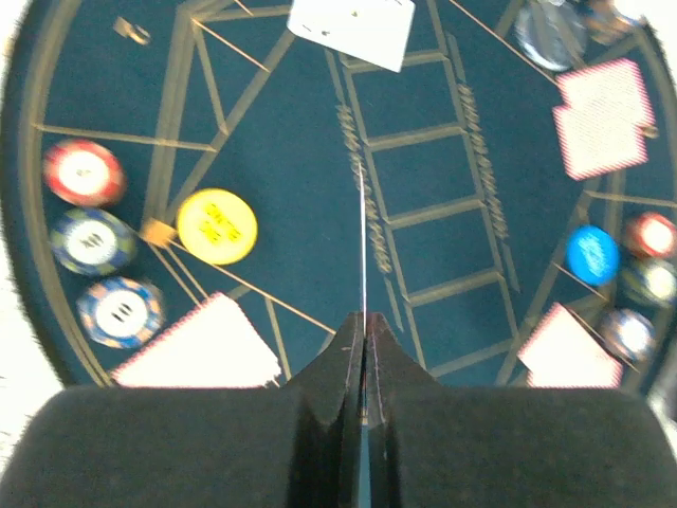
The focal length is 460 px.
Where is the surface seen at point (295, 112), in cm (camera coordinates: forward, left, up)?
(34.7, 3.2, 10.6)

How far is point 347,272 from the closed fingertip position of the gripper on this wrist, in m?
0.200

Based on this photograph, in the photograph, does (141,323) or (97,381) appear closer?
(141,323)

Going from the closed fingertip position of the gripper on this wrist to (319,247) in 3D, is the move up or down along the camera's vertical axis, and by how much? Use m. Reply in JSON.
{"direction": "up", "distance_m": 0.025}

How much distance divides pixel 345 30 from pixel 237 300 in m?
0.224

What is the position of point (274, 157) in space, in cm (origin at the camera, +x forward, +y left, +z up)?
(34.1, 4.6, 7.1)

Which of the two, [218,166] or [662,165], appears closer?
[218,166]

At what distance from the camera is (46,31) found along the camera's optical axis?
31.4 centimetres

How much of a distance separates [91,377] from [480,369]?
28.6 centimetres

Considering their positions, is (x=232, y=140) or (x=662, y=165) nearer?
(x=232, y=140)

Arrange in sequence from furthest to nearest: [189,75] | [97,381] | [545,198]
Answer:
[545,198]
[189,75]
[97,381]

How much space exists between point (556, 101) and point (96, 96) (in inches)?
14.58

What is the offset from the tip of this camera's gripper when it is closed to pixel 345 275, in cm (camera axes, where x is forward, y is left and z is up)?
(19.9, 0.4, 0.4)

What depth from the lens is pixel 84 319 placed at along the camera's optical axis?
309mm

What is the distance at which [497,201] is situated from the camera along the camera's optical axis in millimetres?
379

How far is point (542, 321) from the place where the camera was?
0.383 m

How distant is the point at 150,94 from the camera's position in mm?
326

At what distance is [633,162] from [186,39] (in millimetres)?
403

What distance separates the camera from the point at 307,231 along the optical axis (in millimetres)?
343

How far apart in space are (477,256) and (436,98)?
13.5 centimetres

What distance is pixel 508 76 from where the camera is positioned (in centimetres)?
38.8

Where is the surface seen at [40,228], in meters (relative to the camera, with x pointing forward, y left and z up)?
(0.307, 0.191, 0.017)

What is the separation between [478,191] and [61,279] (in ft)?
1.027

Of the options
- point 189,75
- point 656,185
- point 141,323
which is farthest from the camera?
point 656,185

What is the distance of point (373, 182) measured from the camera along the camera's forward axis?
356 mm

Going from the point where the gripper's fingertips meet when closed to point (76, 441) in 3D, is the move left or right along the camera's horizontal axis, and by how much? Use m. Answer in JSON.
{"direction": "left", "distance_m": 0.028}

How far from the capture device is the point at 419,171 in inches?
14.38
